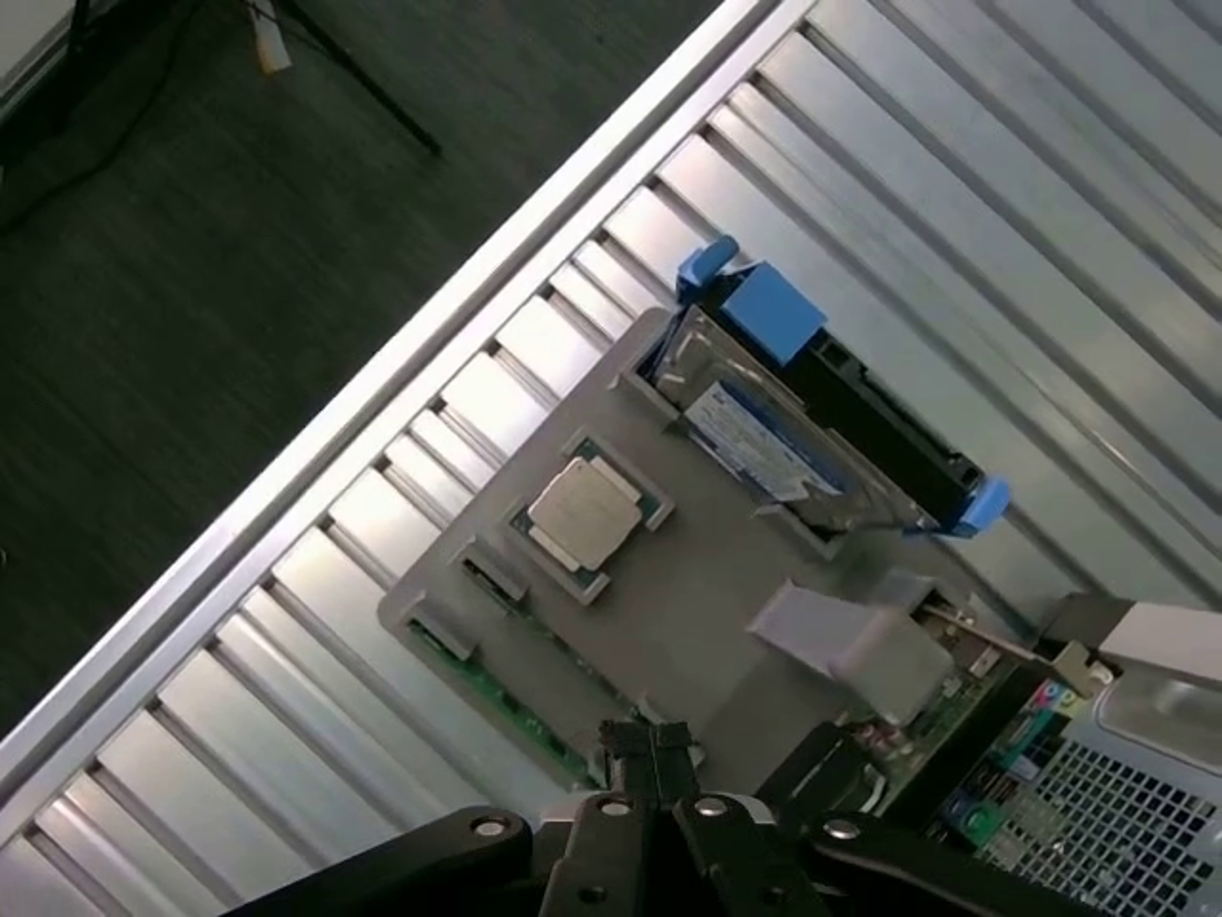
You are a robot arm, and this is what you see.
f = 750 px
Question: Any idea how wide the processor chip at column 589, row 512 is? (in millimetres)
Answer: 43mm

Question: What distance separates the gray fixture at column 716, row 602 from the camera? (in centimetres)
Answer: 36.6cm

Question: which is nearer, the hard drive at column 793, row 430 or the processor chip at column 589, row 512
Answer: the hard drive

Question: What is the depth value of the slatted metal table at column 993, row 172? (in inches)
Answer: 15.6in

